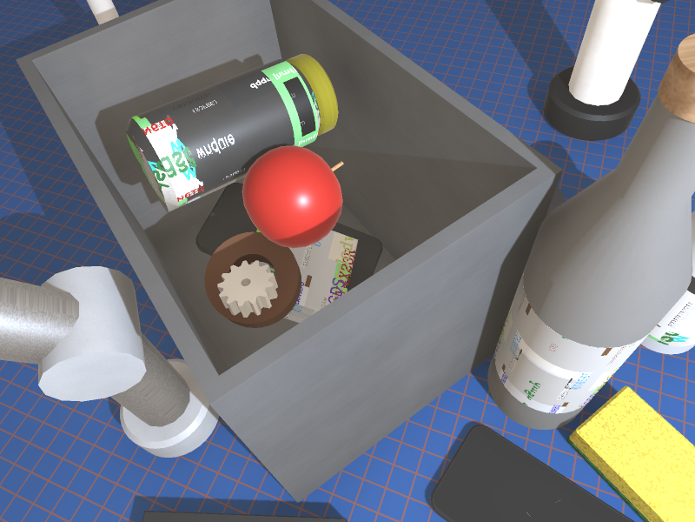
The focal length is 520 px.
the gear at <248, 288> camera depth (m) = 0.33
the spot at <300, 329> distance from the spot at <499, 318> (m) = 0.20
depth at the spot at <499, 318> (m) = 0.38
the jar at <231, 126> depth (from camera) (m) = 0.32
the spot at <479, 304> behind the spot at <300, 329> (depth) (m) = 0.10
